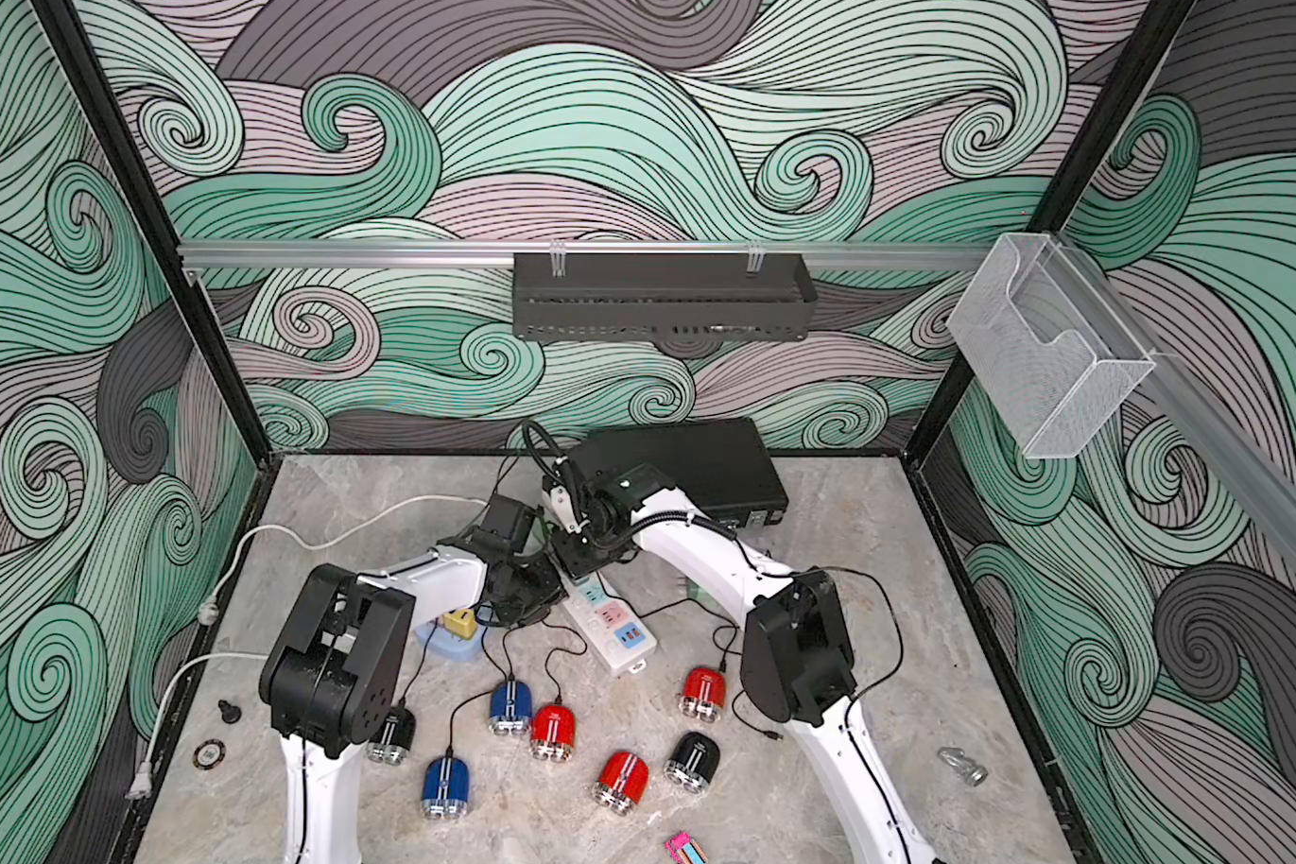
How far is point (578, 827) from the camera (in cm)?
83.2
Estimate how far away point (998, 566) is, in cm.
106.0
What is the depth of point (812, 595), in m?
0.618
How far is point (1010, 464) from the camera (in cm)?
103.3
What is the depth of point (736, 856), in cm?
81.1
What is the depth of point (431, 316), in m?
1.078
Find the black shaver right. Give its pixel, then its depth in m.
(695, 759), 0.852 m
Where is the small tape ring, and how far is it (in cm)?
(209, 754), 88.6 cm
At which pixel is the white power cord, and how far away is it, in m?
(206, 613), 1.060 m
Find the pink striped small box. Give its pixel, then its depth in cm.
(690, 858), 77.7 cm
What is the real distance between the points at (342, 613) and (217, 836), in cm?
43.7
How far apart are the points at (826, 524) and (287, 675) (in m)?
0.892
